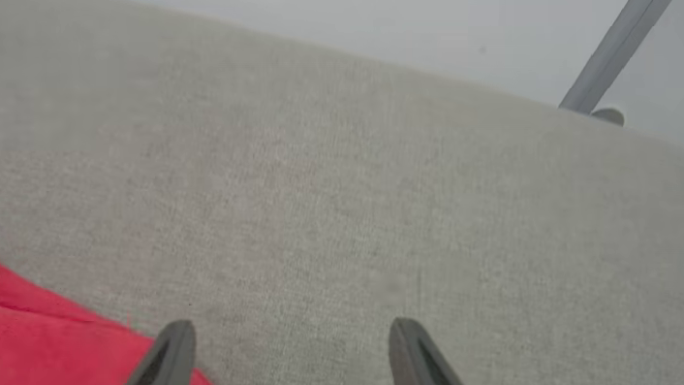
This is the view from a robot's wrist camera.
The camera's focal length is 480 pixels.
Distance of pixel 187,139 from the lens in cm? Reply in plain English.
The camera's distance to pixel 187,139 comes out to 28.0 cm.

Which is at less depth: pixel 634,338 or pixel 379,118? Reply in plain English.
Comparing pixel 634,338 with pixel 379,118, the nearer to the camera is pixel 634,338.

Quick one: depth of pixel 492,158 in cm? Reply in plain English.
Relative to the camera, pixel 492,158 sits at a depth of 33.8 cm.

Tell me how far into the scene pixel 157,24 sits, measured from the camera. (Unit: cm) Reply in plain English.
Relative to the camera, pixel 157,24 sits at a depth of 36.4 cm.

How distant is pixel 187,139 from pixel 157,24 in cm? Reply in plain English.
The distance separating pixel 157,24 and pixel 187,139 is roughly 13.6 cm.

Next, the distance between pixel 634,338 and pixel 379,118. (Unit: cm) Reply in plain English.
In the real scene, pixel 634,338 and pixel 379,118 are separated by 19.5 cm, point to point.

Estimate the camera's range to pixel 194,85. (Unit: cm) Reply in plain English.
From the look of it, pixel 194,85 is 31.8 cm from the camera.

